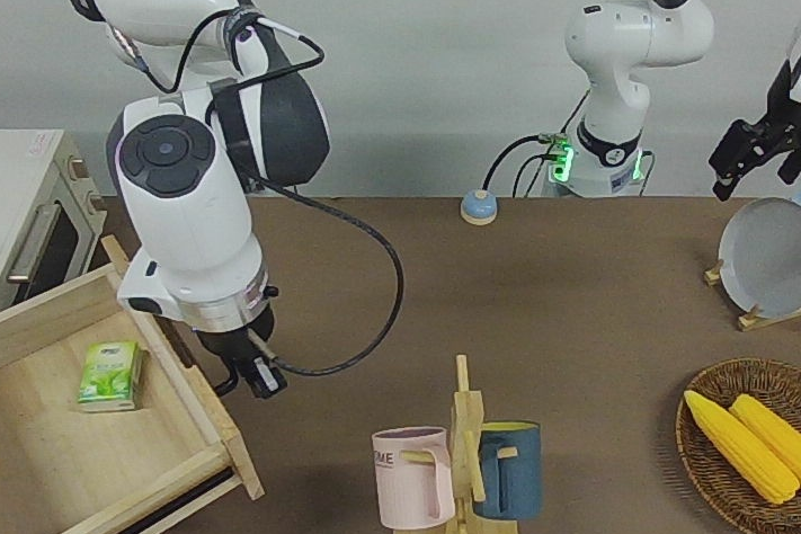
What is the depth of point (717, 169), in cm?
74.1
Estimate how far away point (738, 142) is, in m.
0.709
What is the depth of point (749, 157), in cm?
73.6
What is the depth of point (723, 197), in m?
0.778
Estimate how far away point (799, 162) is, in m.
0.783
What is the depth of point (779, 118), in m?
0.693
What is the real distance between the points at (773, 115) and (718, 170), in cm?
7.4
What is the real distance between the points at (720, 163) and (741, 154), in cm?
2.9
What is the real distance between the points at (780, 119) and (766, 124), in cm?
1.8
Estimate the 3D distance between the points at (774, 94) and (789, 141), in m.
0.054
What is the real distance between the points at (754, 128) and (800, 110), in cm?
4.5
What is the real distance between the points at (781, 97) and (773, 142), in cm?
5.3
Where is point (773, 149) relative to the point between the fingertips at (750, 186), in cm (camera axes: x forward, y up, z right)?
-8.1, 2.3, -1.5
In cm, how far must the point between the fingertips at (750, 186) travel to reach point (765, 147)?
8.6
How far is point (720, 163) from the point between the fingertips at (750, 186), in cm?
8.8
